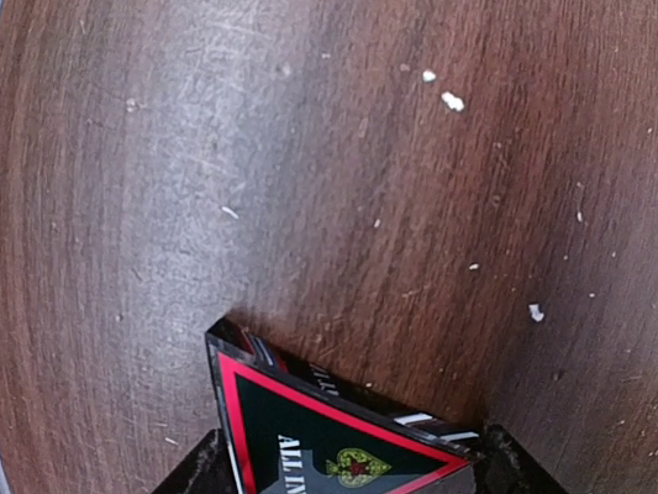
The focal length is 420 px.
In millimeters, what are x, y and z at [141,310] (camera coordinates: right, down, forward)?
(-45, 15, 93)

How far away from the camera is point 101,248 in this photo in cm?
9.1

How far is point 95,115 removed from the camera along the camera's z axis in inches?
3.34

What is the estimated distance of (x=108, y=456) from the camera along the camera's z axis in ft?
0.34

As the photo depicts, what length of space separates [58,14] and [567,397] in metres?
0.16

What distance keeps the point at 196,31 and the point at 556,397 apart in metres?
0.12

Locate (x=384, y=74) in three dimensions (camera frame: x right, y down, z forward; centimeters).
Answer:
(1.1, -3.5, 7.9)

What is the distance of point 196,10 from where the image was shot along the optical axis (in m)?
0.08

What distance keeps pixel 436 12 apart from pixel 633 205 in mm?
64

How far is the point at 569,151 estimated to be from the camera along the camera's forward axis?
3.12 inches

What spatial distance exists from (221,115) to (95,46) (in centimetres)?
3.9

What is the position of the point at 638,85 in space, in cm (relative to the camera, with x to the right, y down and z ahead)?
(7.3, -3.7, 7.5)

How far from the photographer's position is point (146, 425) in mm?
100

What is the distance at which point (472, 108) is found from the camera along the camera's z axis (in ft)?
0.26

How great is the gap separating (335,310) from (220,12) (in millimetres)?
69

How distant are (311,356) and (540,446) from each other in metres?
0.07

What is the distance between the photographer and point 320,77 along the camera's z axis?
0.08m

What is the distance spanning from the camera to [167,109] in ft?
0.27
